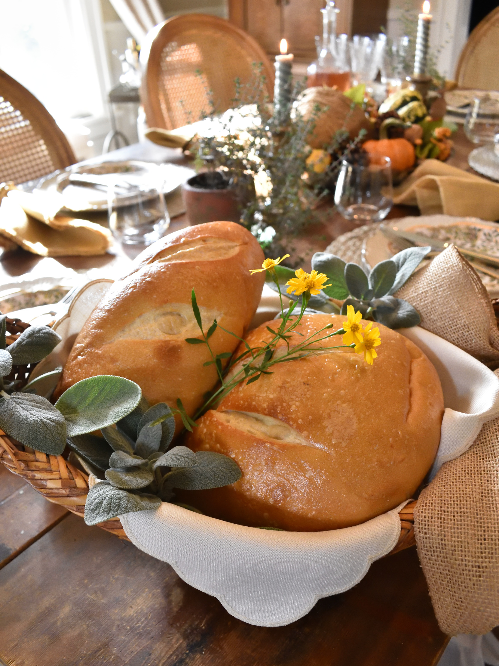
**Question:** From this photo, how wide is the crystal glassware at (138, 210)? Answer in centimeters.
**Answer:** 10.6cm

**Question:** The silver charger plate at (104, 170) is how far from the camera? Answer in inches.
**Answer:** 62.4in

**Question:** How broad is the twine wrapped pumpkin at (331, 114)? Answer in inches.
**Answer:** 6.1in

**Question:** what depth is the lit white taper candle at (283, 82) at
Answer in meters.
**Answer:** 1.466m

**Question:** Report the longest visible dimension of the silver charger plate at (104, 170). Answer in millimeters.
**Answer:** 308mm

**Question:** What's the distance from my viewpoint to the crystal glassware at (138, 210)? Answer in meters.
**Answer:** 1.350m

